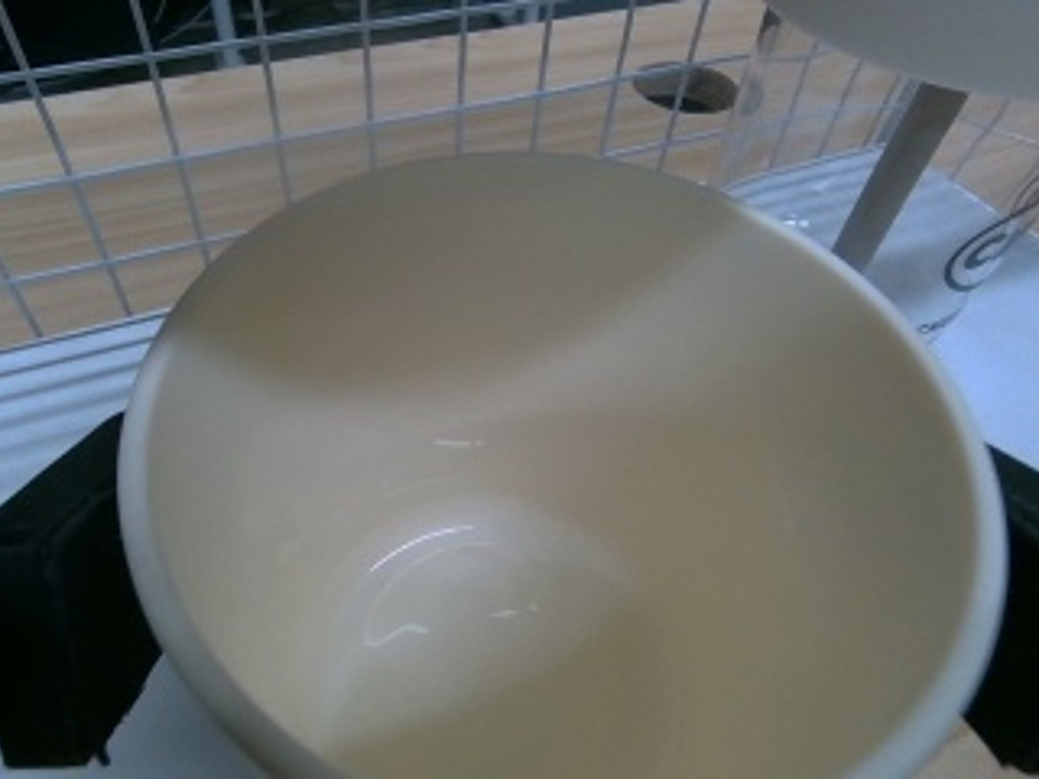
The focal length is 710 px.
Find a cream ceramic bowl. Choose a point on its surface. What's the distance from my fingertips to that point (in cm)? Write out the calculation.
Where the fingertips would meet: pixel (501, 436), depth ≈ 11.4 cm
Cream ceramic bowl: pixel (566, 472), depth ≈ 11.8 cm
Forward = object depth − fingertip depth = 11.8 − 11.4 = 0.4 cm
Right of the fingertips ≈ 1.1 cm
Down from the fingertips ≈ 0.6 cm
Total distance = √(forward² + right² + down²) = √(0.4² + 1.1² + 0.6²) = 1.3 cm
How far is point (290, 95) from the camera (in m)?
0.310
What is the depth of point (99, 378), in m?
0.185
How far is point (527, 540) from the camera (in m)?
0.122
